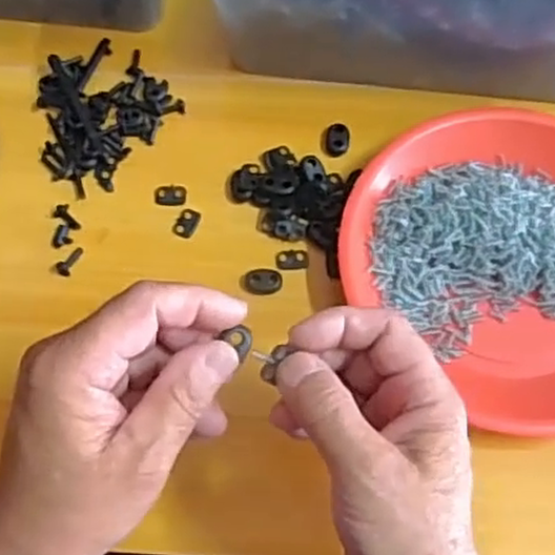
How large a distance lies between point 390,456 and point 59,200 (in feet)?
0.890

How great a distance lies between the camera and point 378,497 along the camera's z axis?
0.293 metres

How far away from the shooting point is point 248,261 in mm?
456

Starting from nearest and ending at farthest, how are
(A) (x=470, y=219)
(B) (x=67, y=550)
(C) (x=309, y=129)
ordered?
1. (B) (x=67, y=550)
2. (A) (x=470, y=219)
3. (C) (x=309, y=129)

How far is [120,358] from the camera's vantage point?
29.3cm

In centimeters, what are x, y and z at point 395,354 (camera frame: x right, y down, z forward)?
(5.1, 3.3, 32.6)

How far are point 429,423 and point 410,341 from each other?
0.116 ft

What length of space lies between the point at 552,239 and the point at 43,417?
30.4cm

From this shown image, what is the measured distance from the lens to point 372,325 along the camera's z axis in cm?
33.1

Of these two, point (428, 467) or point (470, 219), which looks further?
point (470, 219)

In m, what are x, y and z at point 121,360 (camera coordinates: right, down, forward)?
(-0.061, 0.032, 0.293)

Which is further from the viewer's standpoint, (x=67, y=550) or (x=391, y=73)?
(x=391, y=73)

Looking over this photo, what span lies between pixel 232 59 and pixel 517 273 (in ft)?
0.758

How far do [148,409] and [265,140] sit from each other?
0.783 ft

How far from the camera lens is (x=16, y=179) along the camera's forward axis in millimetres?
467

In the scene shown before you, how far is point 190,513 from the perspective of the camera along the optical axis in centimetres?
40.1

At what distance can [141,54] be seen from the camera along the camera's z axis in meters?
0.507

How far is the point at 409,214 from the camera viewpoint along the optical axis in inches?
17.59

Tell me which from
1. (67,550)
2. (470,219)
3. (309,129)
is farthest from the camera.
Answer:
(309,129)

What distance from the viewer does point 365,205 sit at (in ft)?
1.465

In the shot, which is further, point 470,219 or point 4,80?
point 4,80

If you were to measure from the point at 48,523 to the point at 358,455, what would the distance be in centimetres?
12.0

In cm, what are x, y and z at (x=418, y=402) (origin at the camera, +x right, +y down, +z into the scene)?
(6.0, 5.3, 32.1)
